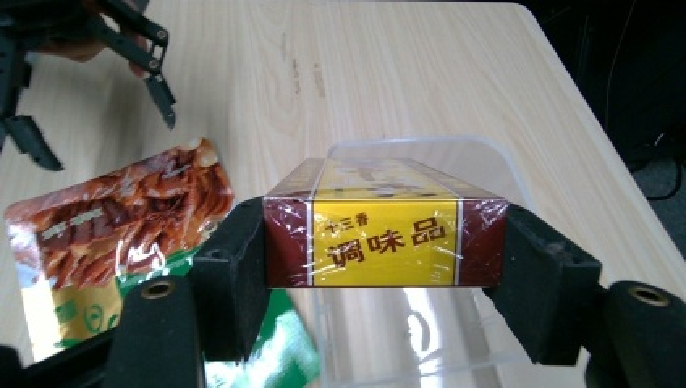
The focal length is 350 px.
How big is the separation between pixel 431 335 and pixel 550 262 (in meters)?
0.226

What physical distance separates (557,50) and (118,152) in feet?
4.439

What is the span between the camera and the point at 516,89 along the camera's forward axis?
16.29 inches

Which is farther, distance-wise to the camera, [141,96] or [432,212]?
[141,96]

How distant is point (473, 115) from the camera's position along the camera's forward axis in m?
0.385

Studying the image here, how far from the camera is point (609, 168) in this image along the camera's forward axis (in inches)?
14.67

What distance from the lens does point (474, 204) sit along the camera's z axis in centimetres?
8.4

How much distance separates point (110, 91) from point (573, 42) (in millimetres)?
1322

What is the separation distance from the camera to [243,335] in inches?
2.84

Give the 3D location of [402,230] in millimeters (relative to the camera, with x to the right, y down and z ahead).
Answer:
(14, 8, 85)

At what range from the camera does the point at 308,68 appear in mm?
389

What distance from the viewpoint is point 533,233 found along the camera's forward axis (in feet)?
0.254

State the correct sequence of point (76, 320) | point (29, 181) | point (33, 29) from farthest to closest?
point (29, 181), point (76, 320), point (33, 29)

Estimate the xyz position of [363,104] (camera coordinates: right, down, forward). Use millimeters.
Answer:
(23, -97, 374)

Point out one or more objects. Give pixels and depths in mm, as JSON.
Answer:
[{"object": "pouch", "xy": [122, 219], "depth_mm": 275}, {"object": "box", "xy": [385, 243], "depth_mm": 85}, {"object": "tray", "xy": [421, 324], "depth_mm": 275}]

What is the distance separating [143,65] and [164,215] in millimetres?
114

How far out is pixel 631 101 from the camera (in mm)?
1075

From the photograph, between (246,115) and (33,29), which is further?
(246,115)
